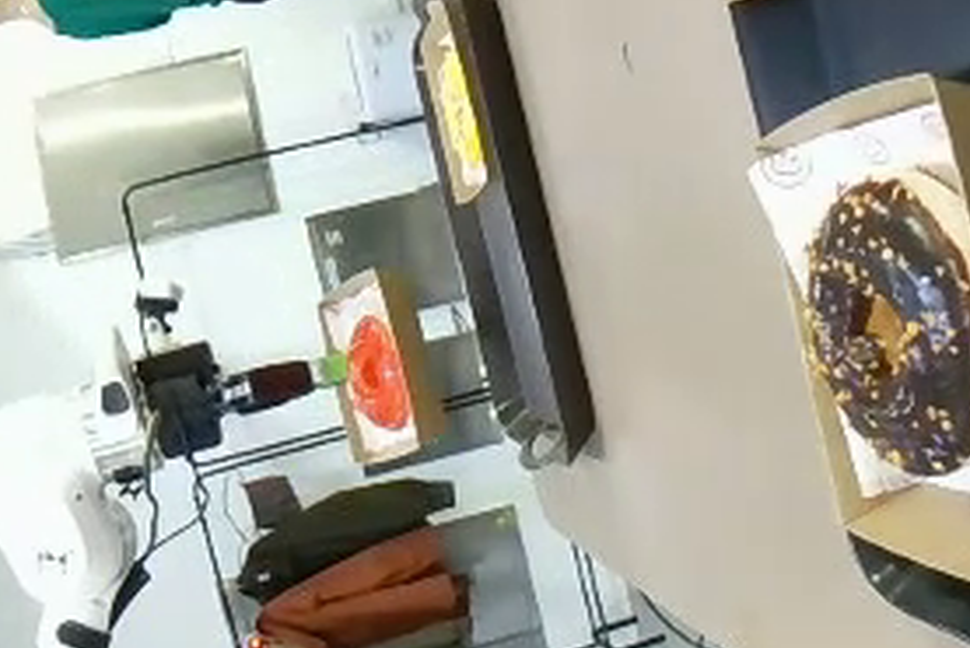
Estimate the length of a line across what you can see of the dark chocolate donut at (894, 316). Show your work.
Physical size ~ 9.1 cm
Edge pixels: (843, 195), (952, 468)
Apparent size = sqrt((952 - 843)**2 + (468 - 195)**2) = 294 px
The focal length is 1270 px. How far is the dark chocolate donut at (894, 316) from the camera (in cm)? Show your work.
Depth = focal length * physical size / apparent size = 1270 * 9.1 / 294 = 39.3 cm
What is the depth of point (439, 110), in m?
1.046
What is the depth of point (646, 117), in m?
0.666
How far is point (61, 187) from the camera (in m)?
4.056
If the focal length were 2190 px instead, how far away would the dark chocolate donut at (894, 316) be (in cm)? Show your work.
Depth = focal length * physical size / apparent size = 2190 * 9.1 / 294 = 67.8 cm
